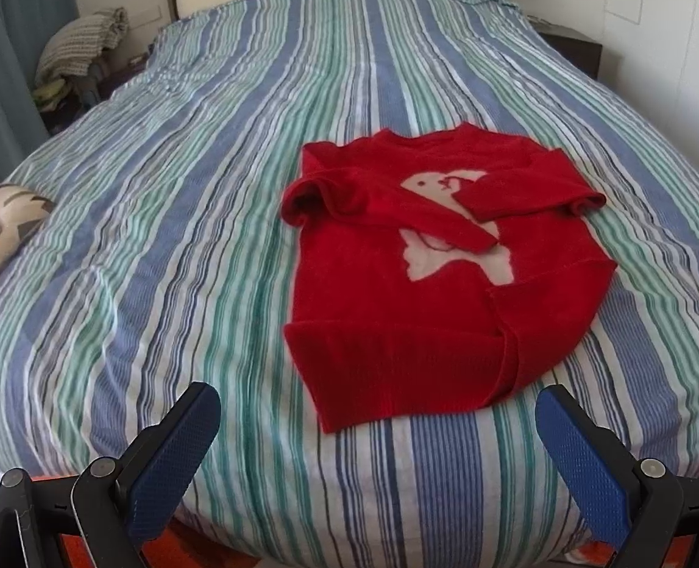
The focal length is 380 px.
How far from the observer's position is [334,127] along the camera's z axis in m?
0.612

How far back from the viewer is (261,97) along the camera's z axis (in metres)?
0.781

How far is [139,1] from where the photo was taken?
144.8 centimetres

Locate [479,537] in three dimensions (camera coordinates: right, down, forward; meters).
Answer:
(0.103, 0.210, 0.243)

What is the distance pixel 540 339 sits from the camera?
285 millimetres

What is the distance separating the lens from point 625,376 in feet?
0.881

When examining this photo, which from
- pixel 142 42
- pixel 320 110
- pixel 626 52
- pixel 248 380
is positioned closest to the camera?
pixel 248 380

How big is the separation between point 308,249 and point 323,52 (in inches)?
37.53

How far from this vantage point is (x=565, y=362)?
0.288 metres

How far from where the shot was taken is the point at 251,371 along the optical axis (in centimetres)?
31.6

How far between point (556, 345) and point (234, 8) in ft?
5.876

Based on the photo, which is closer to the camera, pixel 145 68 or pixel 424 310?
pixel 424 310

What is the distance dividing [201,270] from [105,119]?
0.951 meters

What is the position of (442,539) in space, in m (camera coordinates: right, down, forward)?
(0.072, 0.211, 0.249)

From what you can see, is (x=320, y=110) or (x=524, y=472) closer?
(x=524, y=472)

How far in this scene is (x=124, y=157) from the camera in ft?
2.155

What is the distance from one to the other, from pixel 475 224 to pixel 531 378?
7.77 inches

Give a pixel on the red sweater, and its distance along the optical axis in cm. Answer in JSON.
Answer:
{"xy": [431, 301], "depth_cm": 33.7}
